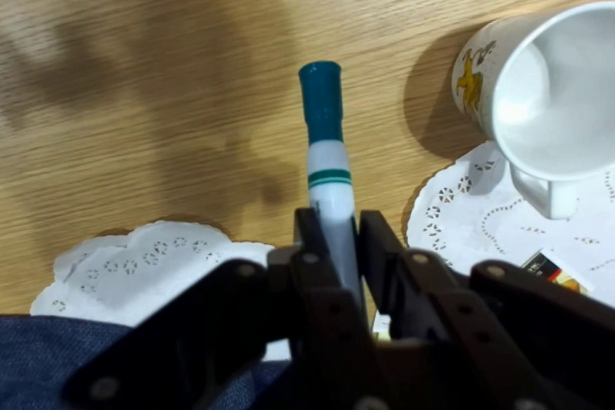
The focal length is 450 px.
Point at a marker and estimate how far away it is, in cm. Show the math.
Position in the image: (330, 176)
Edge pixels: (309, 193), (352, 189)
Span in the image = sqrt((352 - 309)^2 + (193 - 189)^2) = 43 px
True span: about 1.7 cm
Depth = focal length * true span / span in the image = 450 * 1.7 / 43 = 17.8 cm
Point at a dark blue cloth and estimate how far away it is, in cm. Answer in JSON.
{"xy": [42, 361], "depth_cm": 42.0}
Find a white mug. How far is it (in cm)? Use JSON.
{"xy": [553, 101], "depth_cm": 29.9}
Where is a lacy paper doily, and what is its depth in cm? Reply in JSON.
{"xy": [473, 212], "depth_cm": 35.5}
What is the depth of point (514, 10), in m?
0.302
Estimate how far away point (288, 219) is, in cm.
36.1
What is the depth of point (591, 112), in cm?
27.1
